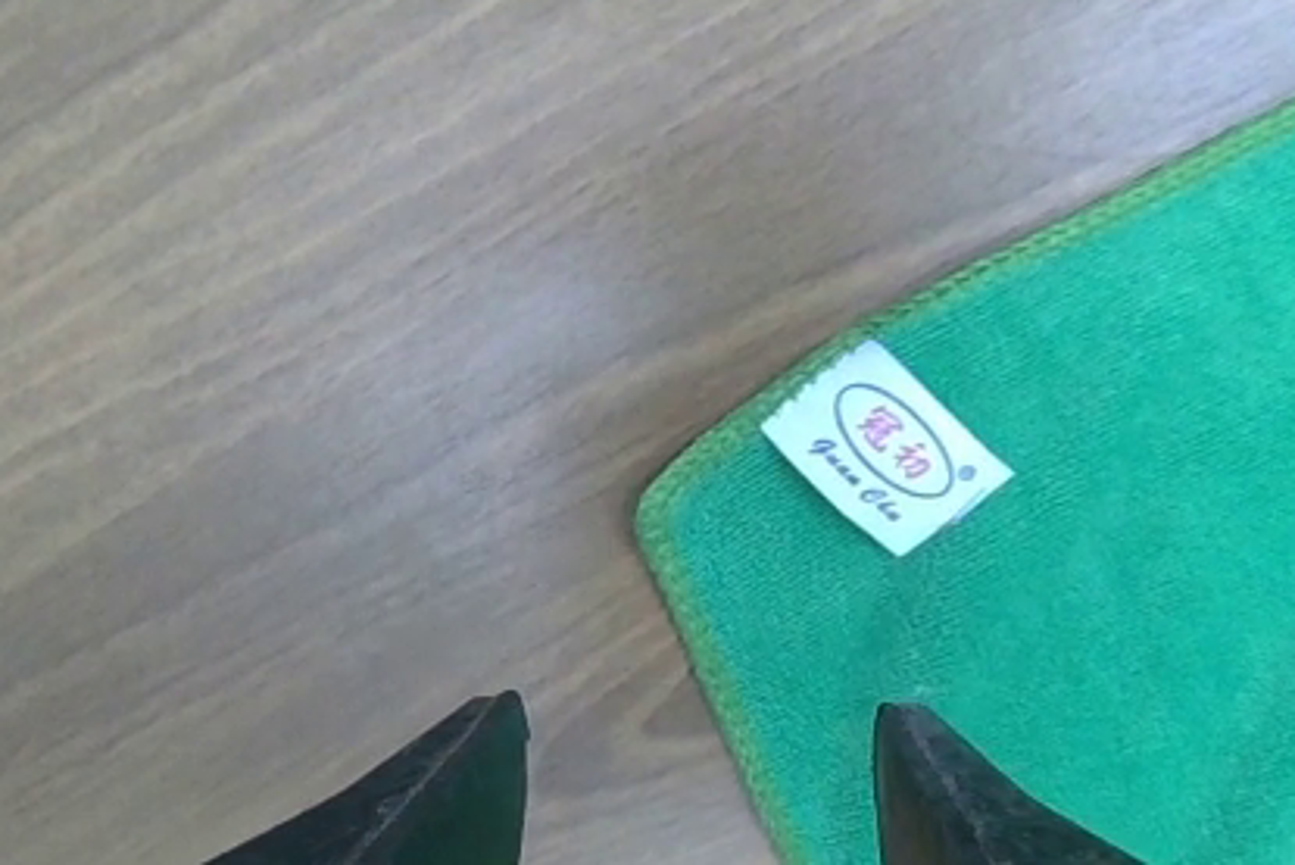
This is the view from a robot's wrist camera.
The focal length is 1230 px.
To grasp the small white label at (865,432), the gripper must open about 1.4in.
